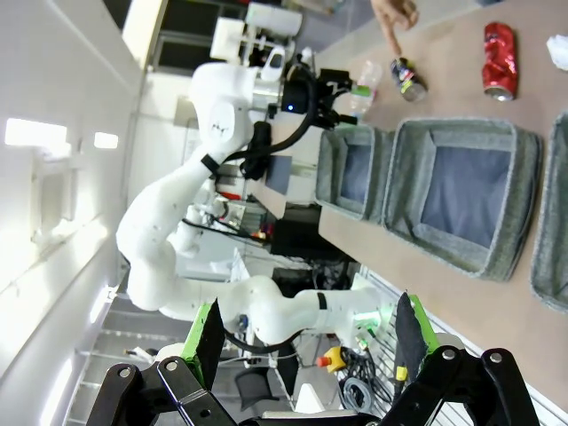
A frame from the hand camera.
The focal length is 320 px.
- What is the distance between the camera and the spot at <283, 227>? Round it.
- Roughly 77 inches.
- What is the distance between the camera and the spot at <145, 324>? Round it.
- Roughly 167 inches.
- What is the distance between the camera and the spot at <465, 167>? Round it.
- Roughly 20 inches.
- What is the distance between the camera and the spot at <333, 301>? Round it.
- Roughly 36 inches.
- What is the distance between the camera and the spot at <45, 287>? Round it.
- Roughly 90 inches.
